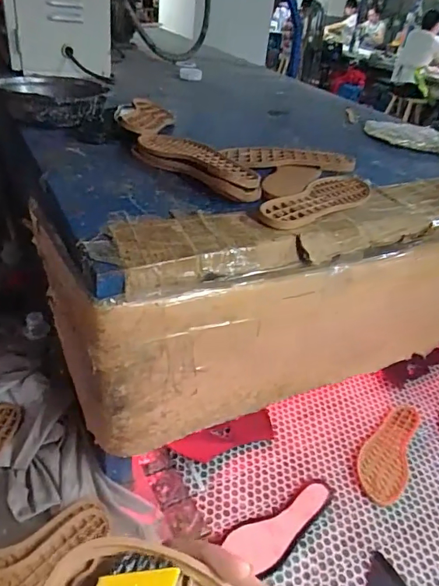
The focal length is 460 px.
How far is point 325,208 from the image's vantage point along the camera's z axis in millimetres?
658

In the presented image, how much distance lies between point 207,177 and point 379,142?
557 millimetres

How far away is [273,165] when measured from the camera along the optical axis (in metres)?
0.792

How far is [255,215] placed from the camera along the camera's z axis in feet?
2.042

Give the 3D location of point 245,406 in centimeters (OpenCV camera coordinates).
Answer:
(4.1, 17.7, 70.9)

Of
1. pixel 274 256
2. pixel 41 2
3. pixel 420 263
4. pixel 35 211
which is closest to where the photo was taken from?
pixel 274 256

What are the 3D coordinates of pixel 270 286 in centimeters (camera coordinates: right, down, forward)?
(6.7, -0.8, 59.5)

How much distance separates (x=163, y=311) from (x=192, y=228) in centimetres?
11.7

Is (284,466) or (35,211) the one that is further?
(284,466)

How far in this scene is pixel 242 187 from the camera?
65.4 centimetres

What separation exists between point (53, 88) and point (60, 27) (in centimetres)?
33.1

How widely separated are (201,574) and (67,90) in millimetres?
957

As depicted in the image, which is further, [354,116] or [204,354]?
[354,116]

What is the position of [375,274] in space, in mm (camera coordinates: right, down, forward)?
(236, -29, 689)

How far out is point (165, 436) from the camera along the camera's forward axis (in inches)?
25.50

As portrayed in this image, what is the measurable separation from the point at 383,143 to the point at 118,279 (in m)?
0.774

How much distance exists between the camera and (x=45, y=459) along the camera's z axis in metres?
0.724

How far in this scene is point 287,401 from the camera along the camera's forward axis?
2.938 ft

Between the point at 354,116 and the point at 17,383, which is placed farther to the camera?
the point at 354,116

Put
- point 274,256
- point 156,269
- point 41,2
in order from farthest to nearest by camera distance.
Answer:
point 41,2 > point 274,256 > point 156,269

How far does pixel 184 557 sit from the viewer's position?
0.221 meters

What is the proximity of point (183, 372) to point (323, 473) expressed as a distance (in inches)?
14.52

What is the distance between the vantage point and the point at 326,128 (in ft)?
3.636
